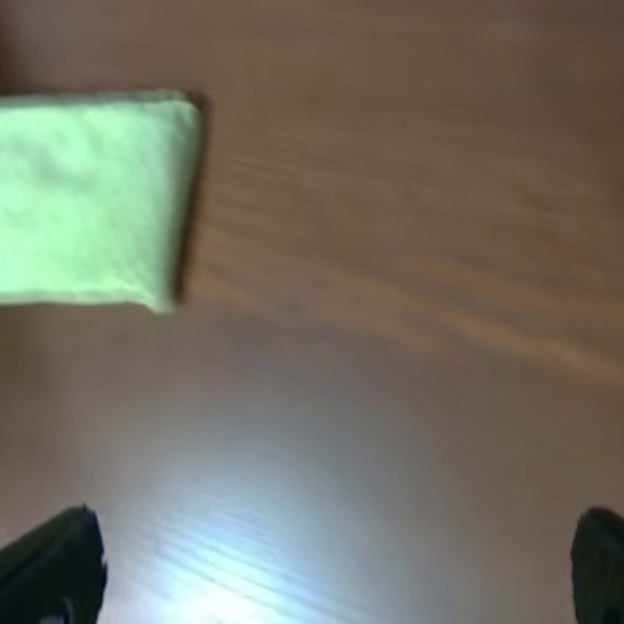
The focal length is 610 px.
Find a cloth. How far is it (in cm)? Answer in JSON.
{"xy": [49, 189], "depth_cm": 35.1}
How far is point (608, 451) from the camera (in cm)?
30.8
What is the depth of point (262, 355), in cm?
35.5
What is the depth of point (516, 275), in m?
0.33
